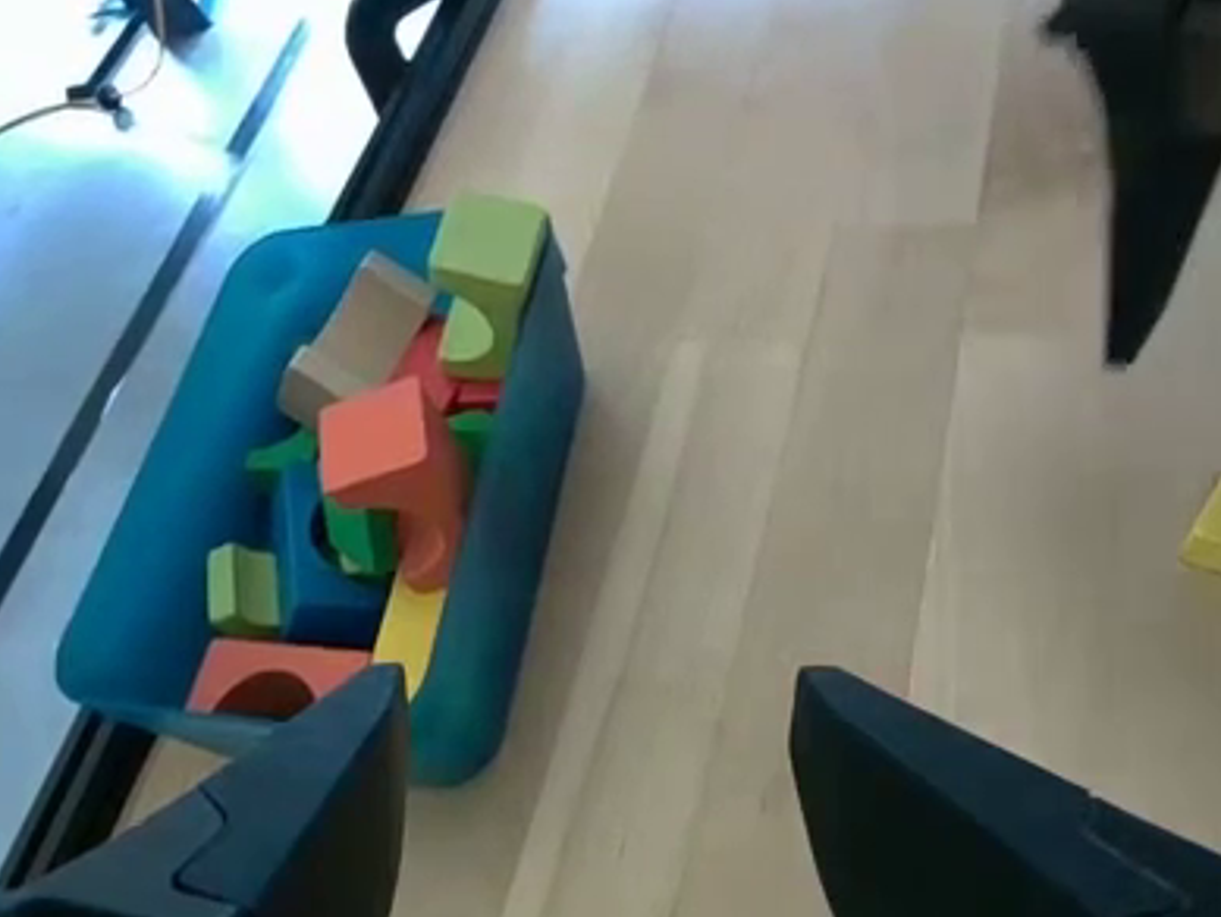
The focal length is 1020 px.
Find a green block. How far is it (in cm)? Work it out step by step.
Position in the image: (240, 566)
Edges: (243, 548), (243, 635)
Size in the image = 635 - 548 = 87 px
Physical size ≈ 3.0 cm
Depth = focal length · physical size / size in the image = 1020 · 3.0 / 87 = 35.2 cm
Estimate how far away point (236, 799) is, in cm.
7.3
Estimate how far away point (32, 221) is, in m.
2.397
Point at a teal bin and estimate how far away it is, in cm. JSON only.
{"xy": [136, 639], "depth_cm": 32.3}
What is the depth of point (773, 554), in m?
0.310
